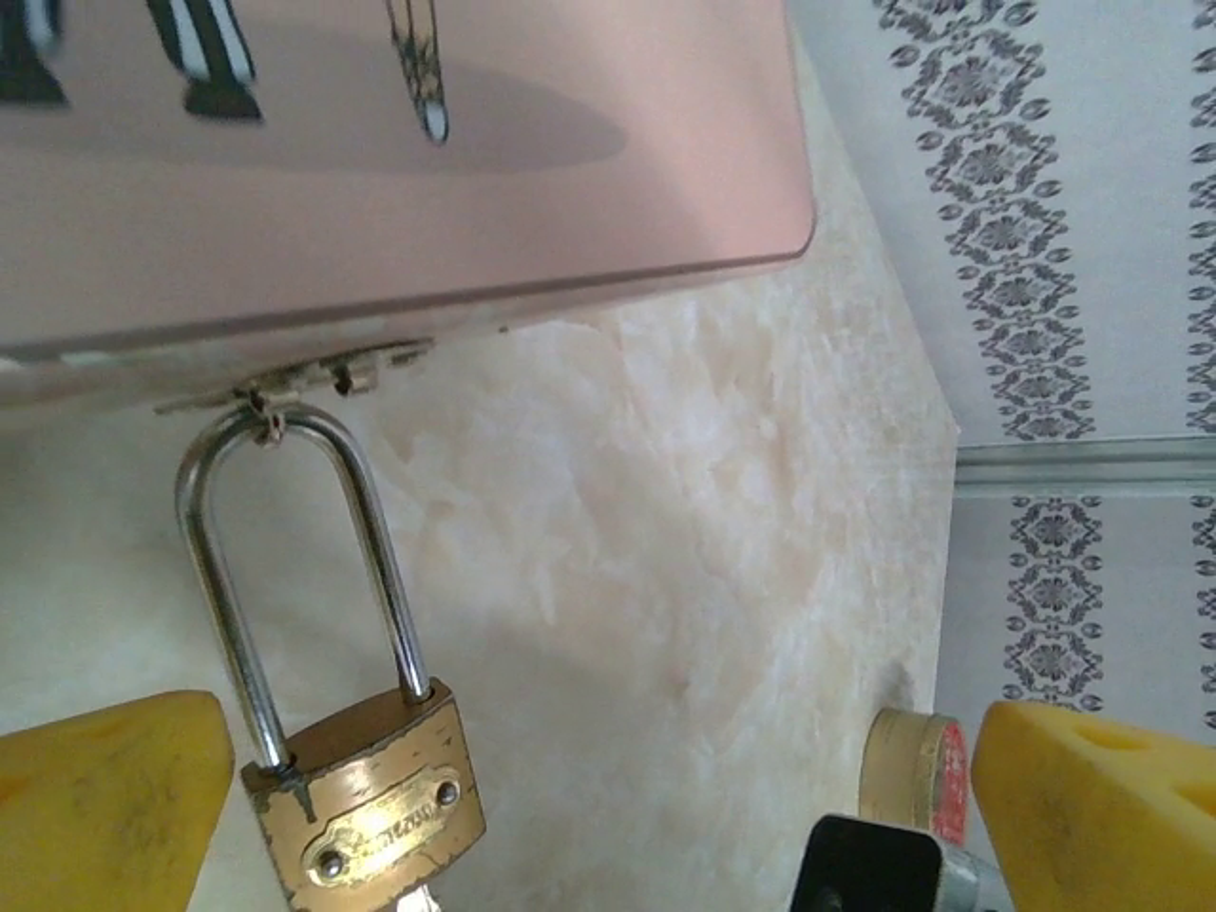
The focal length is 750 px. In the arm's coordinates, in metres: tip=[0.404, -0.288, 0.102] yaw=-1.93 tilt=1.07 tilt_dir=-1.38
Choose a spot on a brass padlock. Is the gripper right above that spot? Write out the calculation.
Brass padlock: at (371, 814)
Going straight down, the gripper lands at: (435, 692)
Error right in the image ≈ -0.012 m
Error up in the image ≈ -0.014 m
Image right, in the arm's axes = (cos(yaw), sin(yaw)) = (cos(-1.93), sin(-1.93)) = (-0.352, -0.936)
Image up, in the arm's axes = (-sin(yaw), cos(yaw)) = (0.936, -0.352)
Move = error right × image right + error up × image up = -0.012 × (-0.352, -0.936) + (-0.014) × (0.936, -0.352) = (-0.009, 0.016) m
Goal = tip + move = (0.404, -0.288) + (-0.009, 0.016) = (0.395, -0.272) m
Distance to move = √((-0.009)² + 0.016²) = 0.018 m
Lined up (within 0.02 m)? 0.018 < 0.02, so yes
